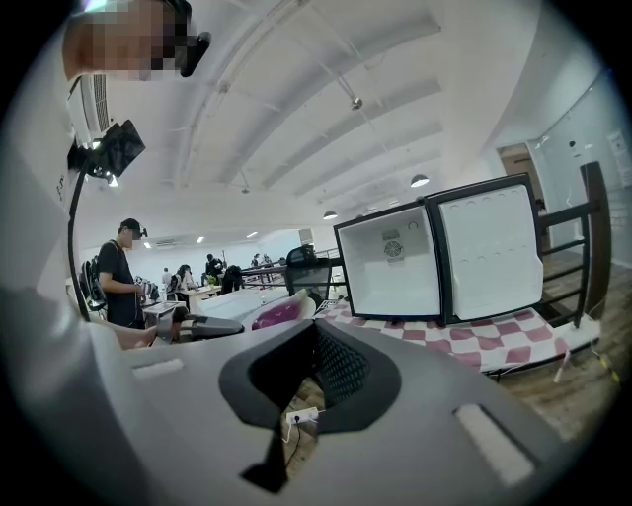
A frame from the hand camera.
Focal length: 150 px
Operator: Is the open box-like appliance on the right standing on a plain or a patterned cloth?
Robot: A patterned, checkered cloth
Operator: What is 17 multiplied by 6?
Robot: 17 multiplied by 6 is 102.
Operator: So how far away from us is the surface at (382, 186) in this picture, in m? Number only.
Robot: 5.11
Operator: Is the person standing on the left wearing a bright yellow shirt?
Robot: No, the person standing on the left is wearing a dark shirt.
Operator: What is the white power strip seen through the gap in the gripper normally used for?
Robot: Supplying electricity to devices
Operator: What's the 3D distance the surface at (249, 144) to the spot near (278, 314), in m? Number only.
Robot: 3.90
